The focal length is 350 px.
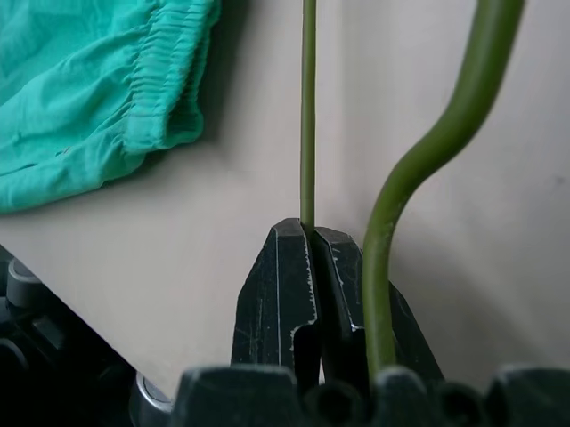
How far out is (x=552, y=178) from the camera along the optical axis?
3.81 inches

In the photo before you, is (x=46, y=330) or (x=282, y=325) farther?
(x=46, y=330)

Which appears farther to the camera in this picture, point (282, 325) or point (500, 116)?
point (500, 116)

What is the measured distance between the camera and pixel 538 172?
0.098 m

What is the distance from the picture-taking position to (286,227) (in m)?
0.083

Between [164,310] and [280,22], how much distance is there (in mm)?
135

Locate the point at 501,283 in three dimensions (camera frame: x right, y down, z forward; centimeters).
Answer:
(6.3, 2.0, 10.1)

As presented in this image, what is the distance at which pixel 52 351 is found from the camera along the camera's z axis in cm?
33.0

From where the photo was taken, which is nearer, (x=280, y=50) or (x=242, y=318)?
(x=242, y=318)

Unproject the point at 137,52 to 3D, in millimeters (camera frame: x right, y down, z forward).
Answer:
(-62, -68, 147)

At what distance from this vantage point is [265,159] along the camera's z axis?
0.446 feet

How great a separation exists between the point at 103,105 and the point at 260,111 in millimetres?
74

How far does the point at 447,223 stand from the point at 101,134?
0.140 metres

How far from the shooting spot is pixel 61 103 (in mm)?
168

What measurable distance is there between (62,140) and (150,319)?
0.332ft

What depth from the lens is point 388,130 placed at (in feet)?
0.387

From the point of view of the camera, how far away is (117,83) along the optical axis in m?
0.151

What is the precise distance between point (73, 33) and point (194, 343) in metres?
0.188

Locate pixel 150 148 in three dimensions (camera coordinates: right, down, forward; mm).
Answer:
(-53, -26, 140)

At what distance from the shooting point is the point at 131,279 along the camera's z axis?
0.173 m

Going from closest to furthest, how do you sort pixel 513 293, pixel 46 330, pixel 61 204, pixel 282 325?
pixel 282 325
pixel 513 293
pixel 61 204
pixel 46 330

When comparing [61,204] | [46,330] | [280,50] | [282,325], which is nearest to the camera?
[282,325]

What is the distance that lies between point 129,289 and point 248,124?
0.103 meters
